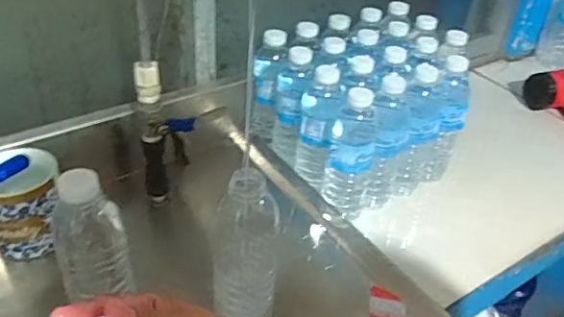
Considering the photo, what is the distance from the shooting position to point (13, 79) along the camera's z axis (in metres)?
0.70

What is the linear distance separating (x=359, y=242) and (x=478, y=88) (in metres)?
0.53

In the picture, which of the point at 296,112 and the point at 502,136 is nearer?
the point at 296,112

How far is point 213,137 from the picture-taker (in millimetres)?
816

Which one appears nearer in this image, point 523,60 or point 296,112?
point 296,112

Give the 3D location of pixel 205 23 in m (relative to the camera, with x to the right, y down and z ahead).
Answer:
(-0.106, -0.187, 0.746)

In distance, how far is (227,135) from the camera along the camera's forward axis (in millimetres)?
825

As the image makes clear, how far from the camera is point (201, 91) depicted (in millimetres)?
764

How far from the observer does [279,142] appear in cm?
81.3

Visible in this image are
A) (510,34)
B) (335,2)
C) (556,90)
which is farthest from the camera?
(510,34)

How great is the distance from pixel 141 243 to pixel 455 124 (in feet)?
1.67

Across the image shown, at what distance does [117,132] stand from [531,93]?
776 mm

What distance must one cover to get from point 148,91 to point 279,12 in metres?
0.28

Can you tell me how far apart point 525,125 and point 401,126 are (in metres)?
0.45

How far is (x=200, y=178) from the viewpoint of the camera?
790 millimetres

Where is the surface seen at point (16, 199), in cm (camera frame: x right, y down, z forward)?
(-28.6, 4.4, 58.0)

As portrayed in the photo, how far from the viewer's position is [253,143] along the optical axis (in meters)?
0.83

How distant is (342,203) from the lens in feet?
2.41

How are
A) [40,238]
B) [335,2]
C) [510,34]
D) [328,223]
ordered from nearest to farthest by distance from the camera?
[40,238] → [328,223] → [335,2] → [510,34]

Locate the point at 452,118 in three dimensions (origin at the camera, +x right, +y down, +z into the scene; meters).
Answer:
(0.245, -0.057, 0.767)

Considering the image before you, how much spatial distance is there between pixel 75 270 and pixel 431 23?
0.65 m

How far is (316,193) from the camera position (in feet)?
2.48

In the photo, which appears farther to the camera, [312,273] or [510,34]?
[510,34]
